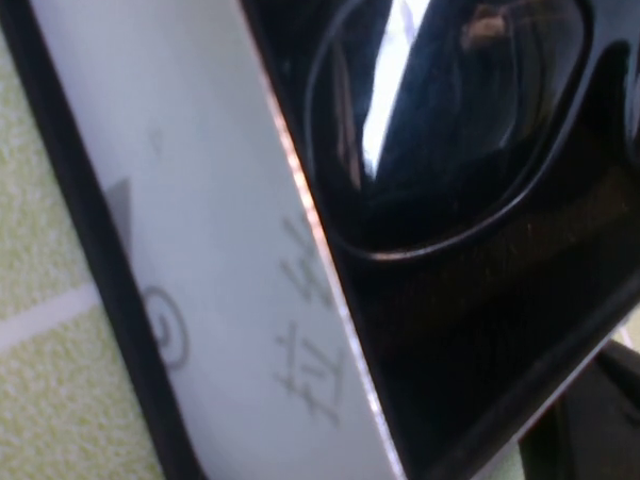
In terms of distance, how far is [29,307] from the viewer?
7.8 cm

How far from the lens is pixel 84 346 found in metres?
0.081

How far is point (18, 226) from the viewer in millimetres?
77

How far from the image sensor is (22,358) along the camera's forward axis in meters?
0.076

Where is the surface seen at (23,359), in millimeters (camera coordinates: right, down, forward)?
(-35, 14, 76)

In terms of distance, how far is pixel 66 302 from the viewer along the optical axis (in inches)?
3.16

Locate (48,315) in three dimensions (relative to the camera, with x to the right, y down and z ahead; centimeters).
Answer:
(-3.3, 0.9, 7.9)

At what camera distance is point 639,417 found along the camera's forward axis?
8.5cm

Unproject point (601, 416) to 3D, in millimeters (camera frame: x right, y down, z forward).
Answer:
(37, 23, 85)

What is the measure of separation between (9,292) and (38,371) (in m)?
0.010

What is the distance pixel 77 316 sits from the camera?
8.1 centimetres

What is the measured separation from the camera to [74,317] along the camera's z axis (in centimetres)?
8.1

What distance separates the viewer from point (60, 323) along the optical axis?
79 millimetres
